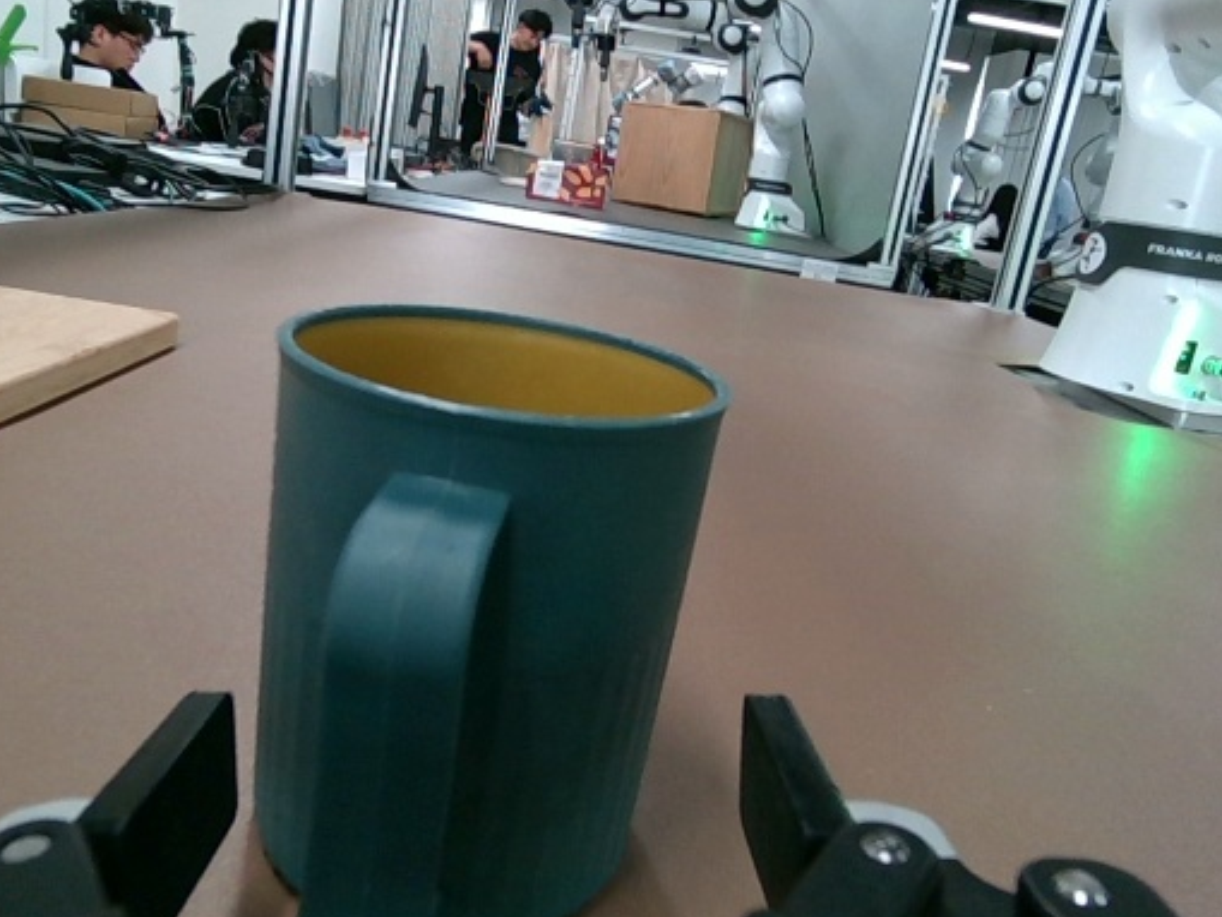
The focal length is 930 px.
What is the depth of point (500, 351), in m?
0.20
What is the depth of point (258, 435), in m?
0.38
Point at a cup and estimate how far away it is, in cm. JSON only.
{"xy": [490, 476], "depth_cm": 13.0}
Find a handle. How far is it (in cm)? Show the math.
Position in the image: (406, 584)
Edge pixels: (324, 696), (458, 720)
Size in pixels = √((458 − 324)² + (720 − 696)²) = 136 px
True size ≈ 1.7 cm
Depth = focal length × true size / size in pixels = 930 × 1.7 / 136 = 11.6 cm
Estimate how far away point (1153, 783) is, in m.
0.23
